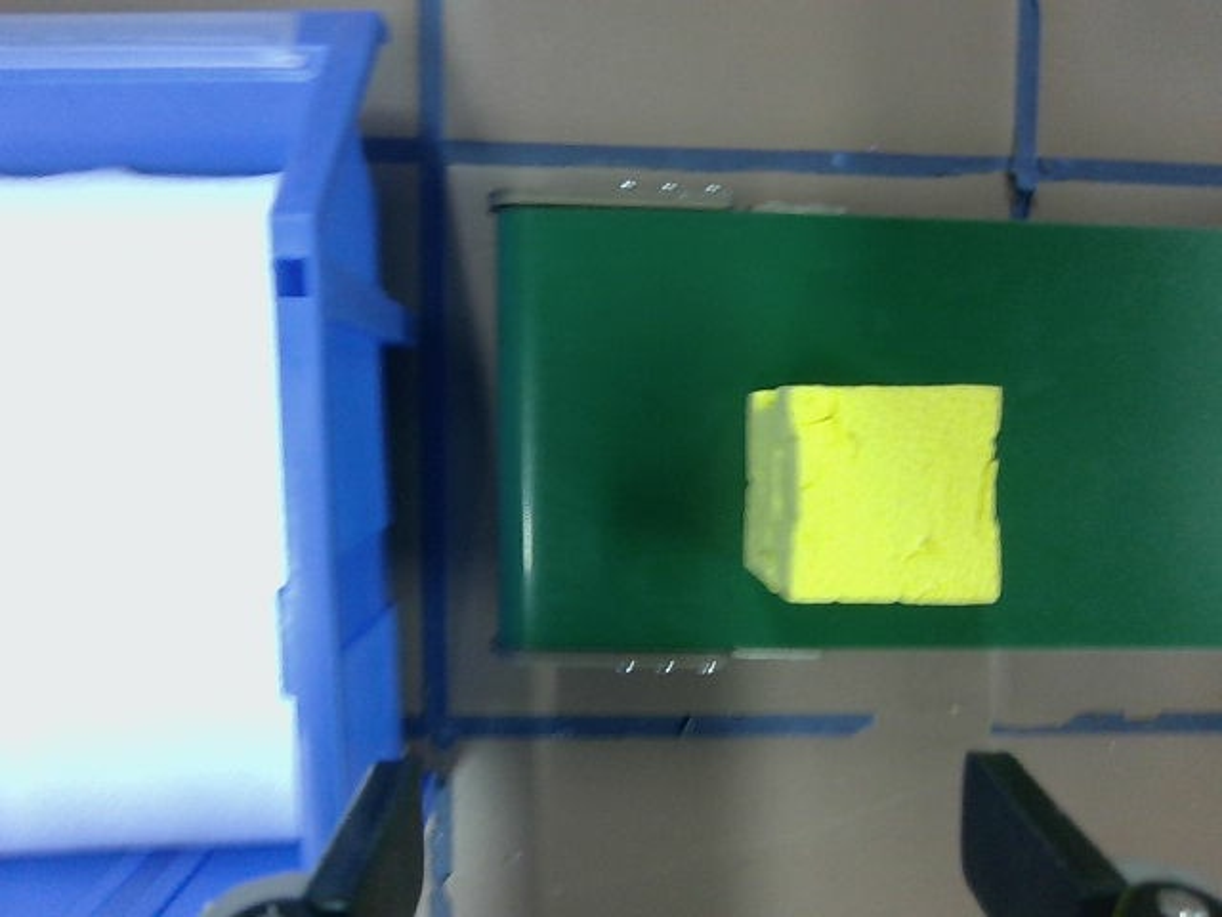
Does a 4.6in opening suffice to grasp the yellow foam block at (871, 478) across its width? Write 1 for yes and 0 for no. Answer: 1
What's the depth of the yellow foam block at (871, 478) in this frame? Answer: 9.9in
